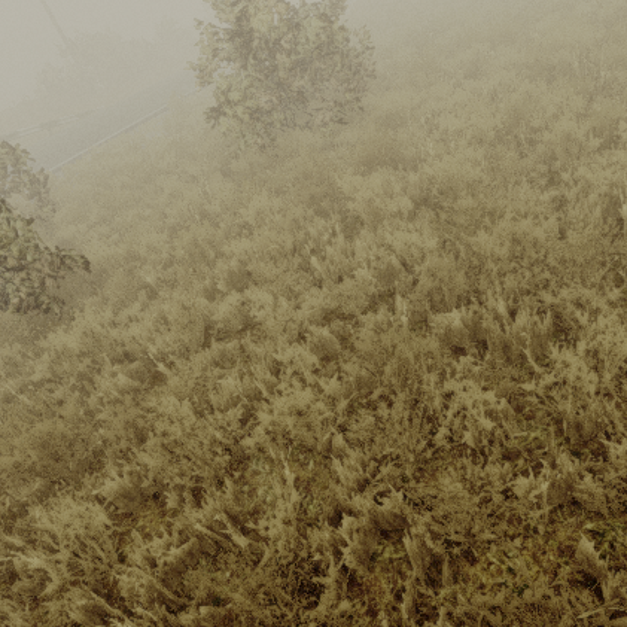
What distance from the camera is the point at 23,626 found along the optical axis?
10.6ft

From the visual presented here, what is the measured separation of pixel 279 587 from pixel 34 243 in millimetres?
5002

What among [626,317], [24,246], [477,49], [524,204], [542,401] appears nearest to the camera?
[542,401]

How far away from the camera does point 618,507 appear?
2.61 meters

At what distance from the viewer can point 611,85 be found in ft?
21.2

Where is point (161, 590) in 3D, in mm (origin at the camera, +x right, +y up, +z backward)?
(-907, -1633, -2960)

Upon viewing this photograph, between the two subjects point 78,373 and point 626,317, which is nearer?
point 626,317

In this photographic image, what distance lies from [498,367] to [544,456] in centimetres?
82

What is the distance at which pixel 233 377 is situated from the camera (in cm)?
414

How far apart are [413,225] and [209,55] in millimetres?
5544

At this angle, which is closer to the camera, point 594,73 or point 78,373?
point 78,373

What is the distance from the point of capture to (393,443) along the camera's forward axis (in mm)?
3190

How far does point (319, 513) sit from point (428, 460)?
0.79 metres

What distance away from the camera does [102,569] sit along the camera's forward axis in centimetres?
324

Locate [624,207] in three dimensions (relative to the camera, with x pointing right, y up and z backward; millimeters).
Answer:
(2604, 898, -3972)

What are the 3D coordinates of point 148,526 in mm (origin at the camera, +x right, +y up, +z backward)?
(-1171, -1488, -3478)

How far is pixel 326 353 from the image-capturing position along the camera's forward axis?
437 centimetres

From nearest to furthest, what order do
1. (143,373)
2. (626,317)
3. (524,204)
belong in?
(626,317) → (524,204) → (143,373)

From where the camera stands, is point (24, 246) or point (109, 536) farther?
point (24, 246)

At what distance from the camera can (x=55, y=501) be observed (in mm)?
3608

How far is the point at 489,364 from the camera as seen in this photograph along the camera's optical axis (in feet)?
12.0

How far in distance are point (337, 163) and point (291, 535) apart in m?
5.16

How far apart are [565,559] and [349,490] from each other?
3.89ft
